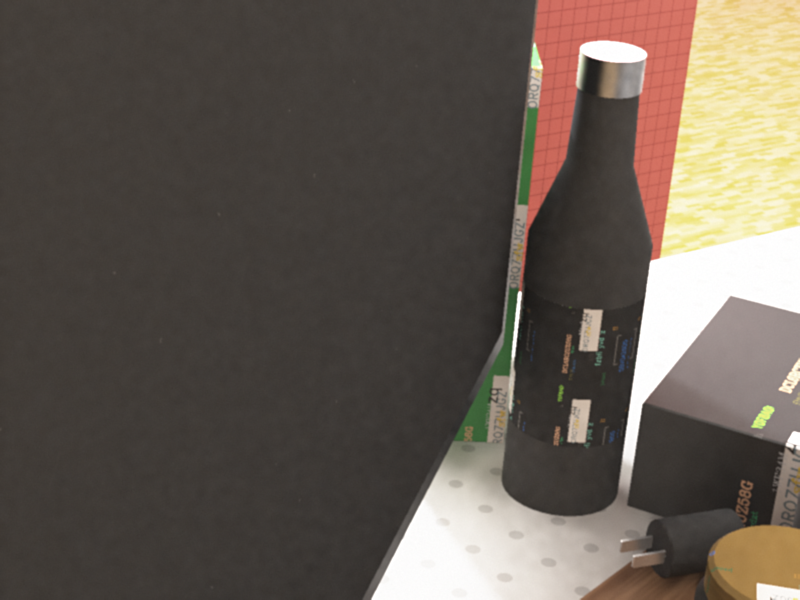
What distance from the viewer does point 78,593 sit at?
351 mm

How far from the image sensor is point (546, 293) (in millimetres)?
791

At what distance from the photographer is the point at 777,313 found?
92.2 centimetres

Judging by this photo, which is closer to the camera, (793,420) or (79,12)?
(79,12)

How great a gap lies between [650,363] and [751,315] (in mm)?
90

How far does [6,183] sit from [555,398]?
0.545 m

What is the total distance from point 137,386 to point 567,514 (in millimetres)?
501

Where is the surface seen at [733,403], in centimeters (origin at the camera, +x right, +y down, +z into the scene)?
(16.4, 5.1, 82.6)

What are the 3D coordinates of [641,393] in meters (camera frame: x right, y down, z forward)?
(0.137, 0.053, 0.956)

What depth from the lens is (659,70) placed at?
55.91 inches

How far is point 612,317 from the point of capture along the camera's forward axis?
79.0cm

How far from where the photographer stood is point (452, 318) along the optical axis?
697mm

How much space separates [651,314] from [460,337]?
0.352 m

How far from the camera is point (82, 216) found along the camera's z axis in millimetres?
319

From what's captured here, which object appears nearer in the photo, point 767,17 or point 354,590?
point 354,590

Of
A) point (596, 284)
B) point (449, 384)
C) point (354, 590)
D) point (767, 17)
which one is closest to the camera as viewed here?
point (354, 590)

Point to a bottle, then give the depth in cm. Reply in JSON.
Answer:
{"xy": [582, 302], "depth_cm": 78.4}

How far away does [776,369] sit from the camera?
0.862m
